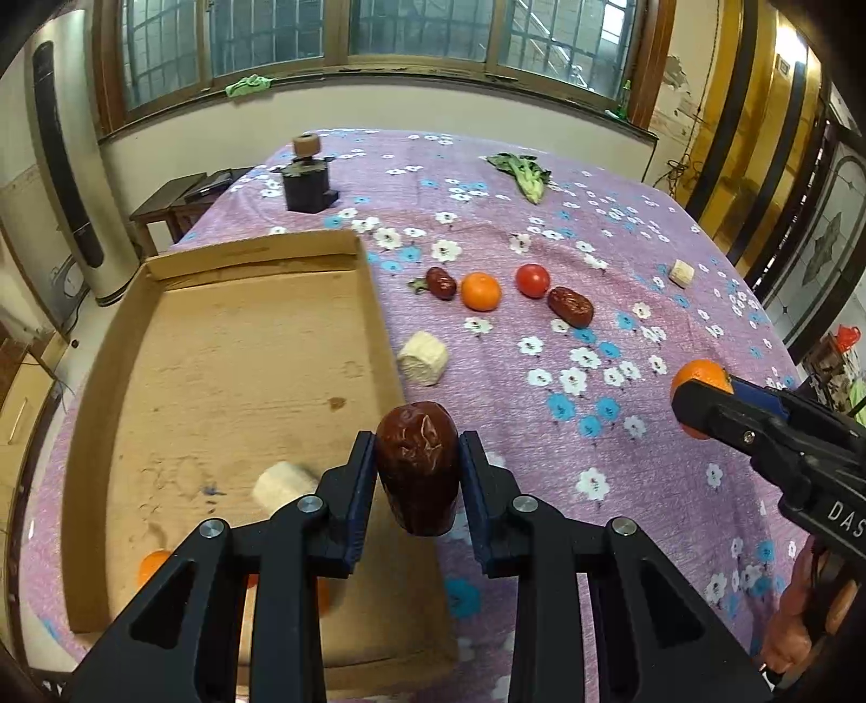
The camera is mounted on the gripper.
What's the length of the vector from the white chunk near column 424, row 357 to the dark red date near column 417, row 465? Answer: 4.0 in
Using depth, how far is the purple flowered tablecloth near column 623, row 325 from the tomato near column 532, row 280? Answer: 4.0 in
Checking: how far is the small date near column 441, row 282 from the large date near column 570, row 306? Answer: 4.3 in
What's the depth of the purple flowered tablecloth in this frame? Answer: 10.6 in
